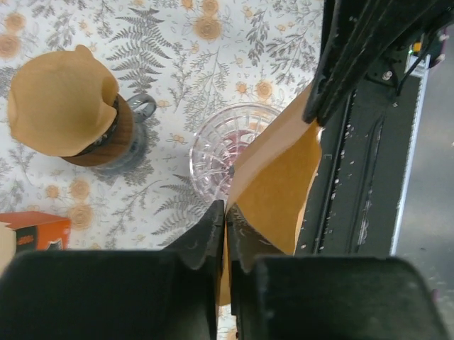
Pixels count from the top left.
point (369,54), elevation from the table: 36 centimetres
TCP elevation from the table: 29 centimetres
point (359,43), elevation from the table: 36 centimetres
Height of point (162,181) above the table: 0 centimetres
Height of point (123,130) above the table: 11 centimetres
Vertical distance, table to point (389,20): 37 centimetres
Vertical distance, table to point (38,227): 9 centimetres
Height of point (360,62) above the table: 35 centimetres
